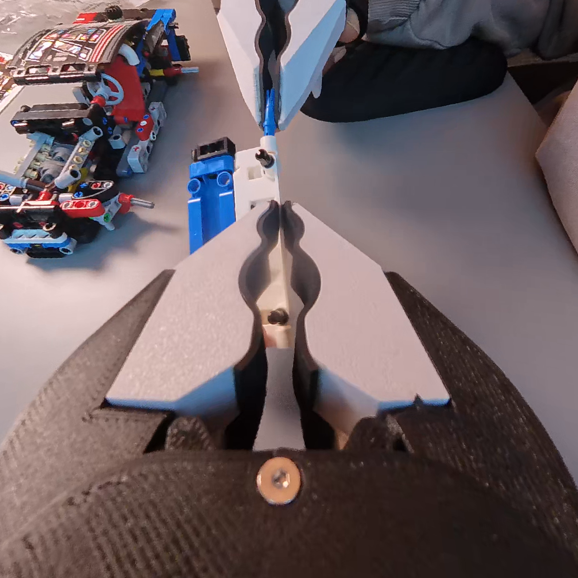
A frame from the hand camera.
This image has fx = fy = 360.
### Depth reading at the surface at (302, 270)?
10.3 cm

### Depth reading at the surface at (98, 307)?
20.5 cm

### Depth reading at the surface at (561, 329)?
18.6 cm

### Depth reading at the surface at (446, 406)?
6.9 cm

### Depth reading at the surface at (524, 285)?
19.8 cm

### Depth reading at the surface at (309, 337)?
7.9 cm

